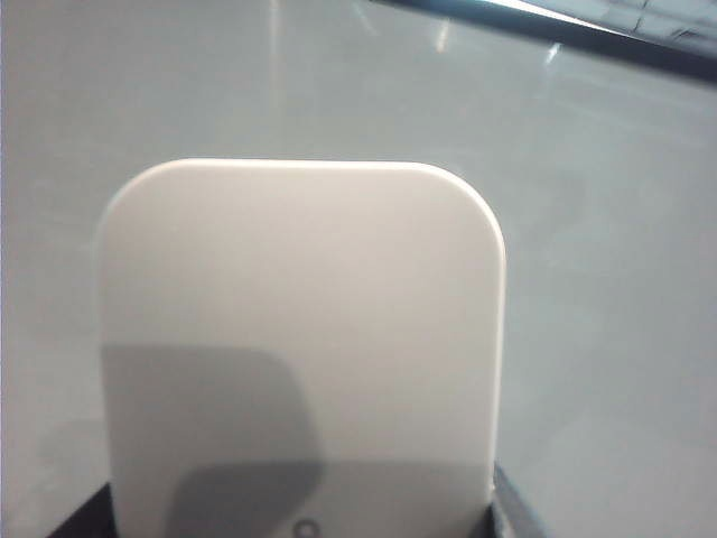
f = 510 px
**Any idea how far the eraser seen at (x=301, y=349) is from the surface at (x=202, y=132)? (Unit: metres) Leave out the unit.**
0.383

**What's the z-distance of the eraser seen at (x=301, y=349) from the camera? (Unit: metres) Leave out the unit.**
0.078

**What's the distance from my viewpoint to the surface at (x=245, y=519)? (Unit: metres) Leave out the unit.**
0.079

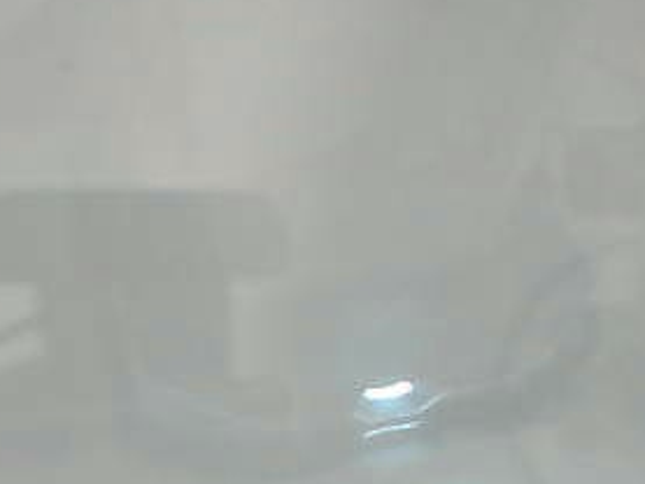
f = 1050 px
**Any idea how far the surface at (x=455, y=63) is from the surface at (x=618, y=164)? (Unit: metres) Leave out the unit.**
0.069

**What's the z-distance of the surface at (x=68, y=315) from the camera? (Unit: metres) Leave out the unit.**
0.359

**What's the distance from my viewpoint to the surface at (x=466, y=219)? (Unit: metres) Leave out the unit.**
0.371

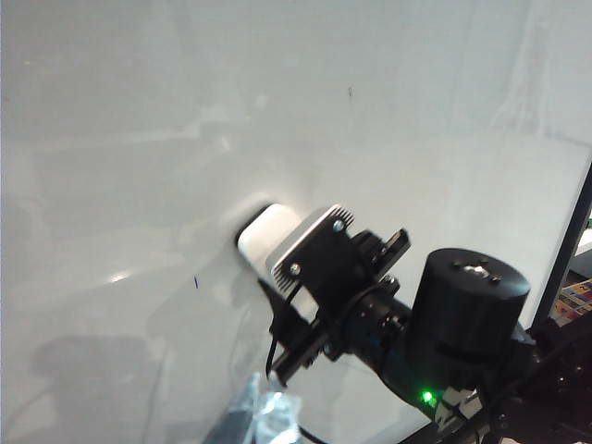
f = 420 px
**Any idea how far the eraser seen at (x=267, y=239) is from the surface at (x=178, y=170)? (Unit: metres) Leave out the unit.**
0.100

**What's the z-distance of the eraser seen at (x=267, y=239) from the camera? (Unit: metres) Leave out the unit.**
0.382

**What's the distance from my viewpoint to the surface at (x=18, y=305)? (Unit: metres) Leave out the unit.**
0.308

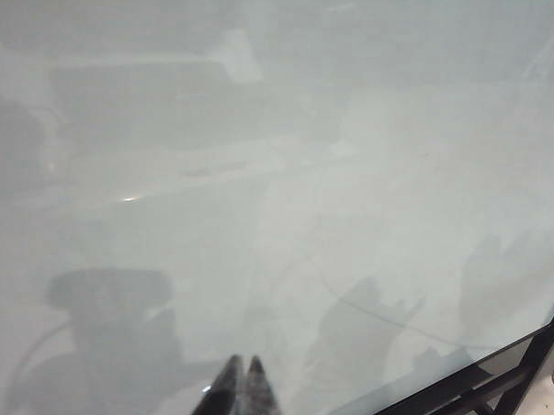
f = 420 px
**Any idea how far the surface at (x=335, y=129) is from the whiteboard seen at (x=370, y=167)? (Unit: metres) Leave out the unit.**
0.059

**What's the z-distance of the whiteboard seen at (x=370, y=167) from the camera? (Unit: metres) Leave out the unit.**
0.375

**What's the distance from my viewpoint to the surface at (x=483, y=273)? (Unit: metres) Leave out the unit.**
0.559

